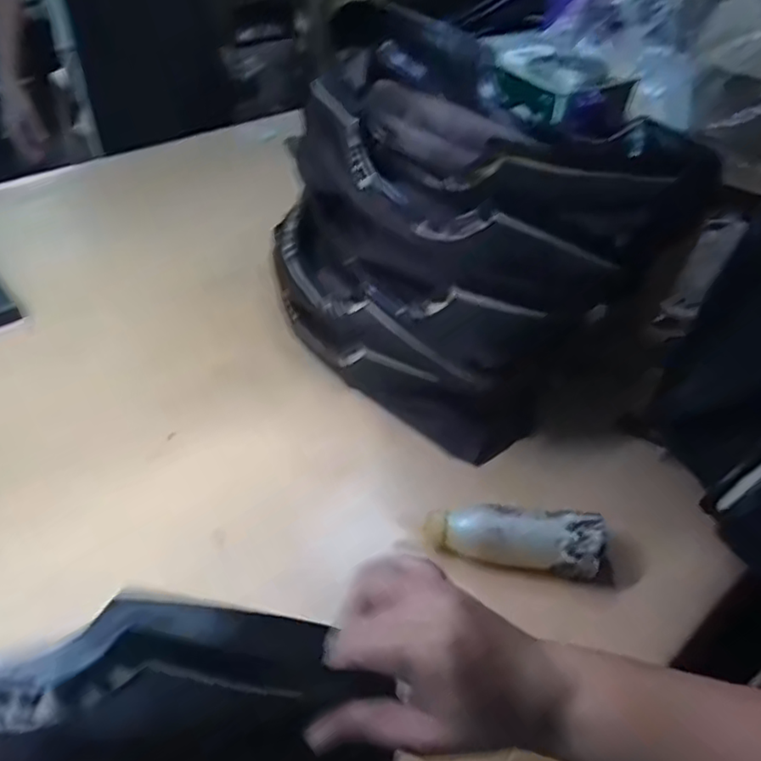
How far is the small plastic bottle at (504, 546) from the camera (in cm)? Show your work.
Edges: (423, 525), (606, 549)
Physical size ≈ 13.7 cm
Apparent size = √((606 - 423)² + (549 - 525)²) = 185 px
Focal length ≈ 660 px
Depth = focal length × physical size / apparent size = 660 × 13.7 / 185 = 48.9 cm
